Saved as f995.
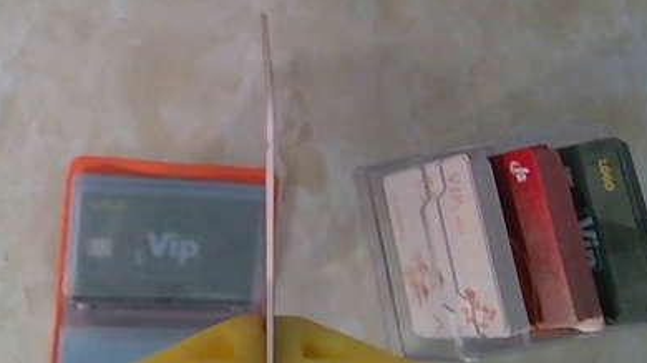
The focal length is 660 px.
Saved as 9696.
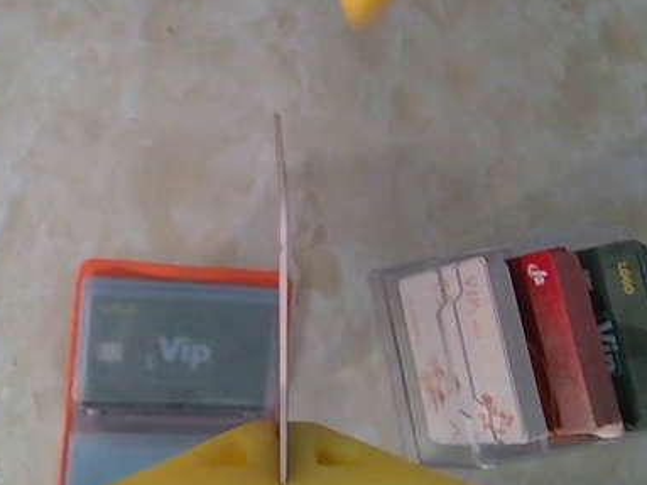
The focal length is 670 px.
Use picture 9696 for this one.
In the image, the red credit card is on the right.
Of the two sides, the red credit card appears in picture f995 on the right.
